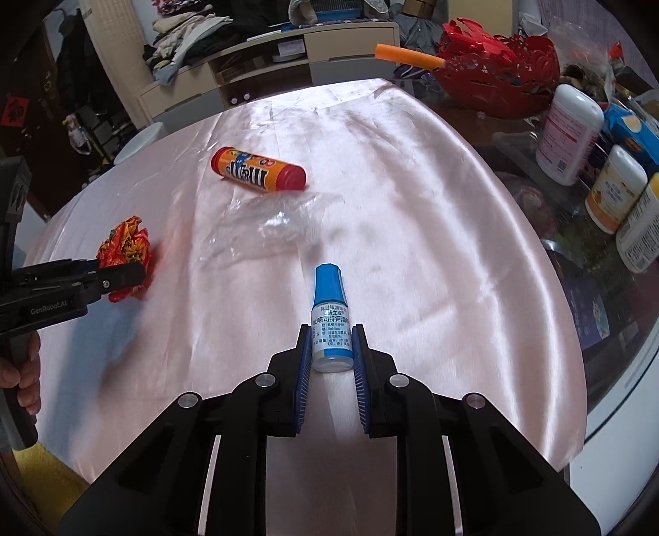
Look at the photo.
Of the two, the spot at 120,194 and the small blue-capped dropper bottle at 330,326, the farther is the spot at 120,194.
From the lens, the spot at 350,258 is about 6.1 in away.
The distance between the lens and the spot at 339,163 is 8.2 in.
In the comparison between the spot at 244,216 and the spot at 393,404, the closer to the camera is the spot at 393,404.
The camera is separated from the spot at 283,235 by 6.8 in.
The spot at 424,128 has a depth from the camera of 8.2 in.
